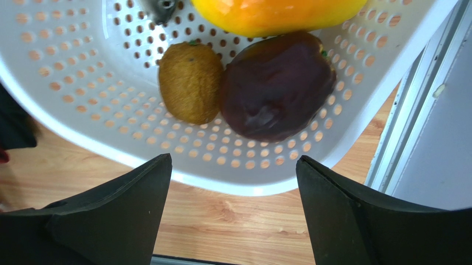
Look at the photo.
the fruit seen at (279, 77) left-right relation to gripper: Right
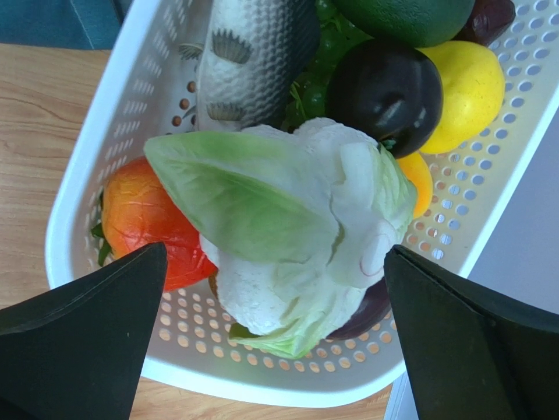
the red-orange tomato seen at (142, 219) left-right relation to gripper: Left
